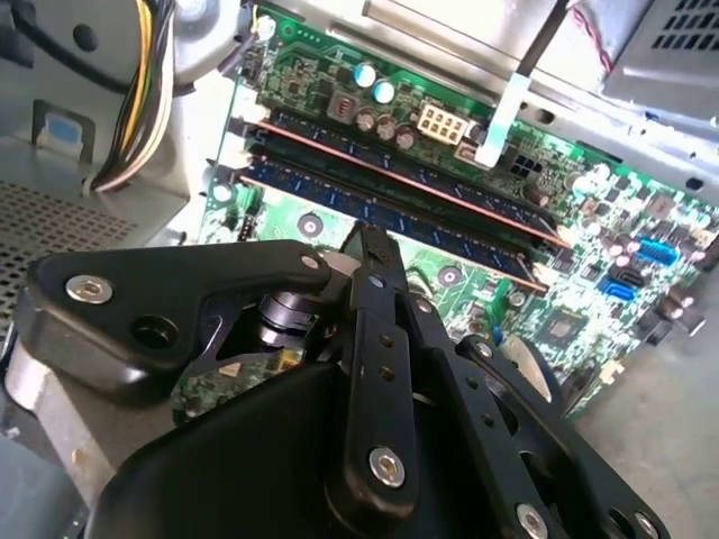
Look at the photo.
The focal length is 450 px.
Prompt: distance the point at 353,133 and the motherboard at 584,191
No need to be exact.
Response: 4 inches

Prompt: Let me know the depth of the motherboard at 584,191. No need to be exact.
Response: 8 inches

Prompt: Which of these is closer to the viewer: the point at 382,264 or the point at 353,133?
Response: the point at 382,264

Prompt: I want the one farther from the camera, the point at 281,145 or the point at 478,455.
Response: the point at 281,145

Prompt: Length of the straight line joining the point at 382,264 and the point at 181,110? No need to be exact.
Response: 5 inches

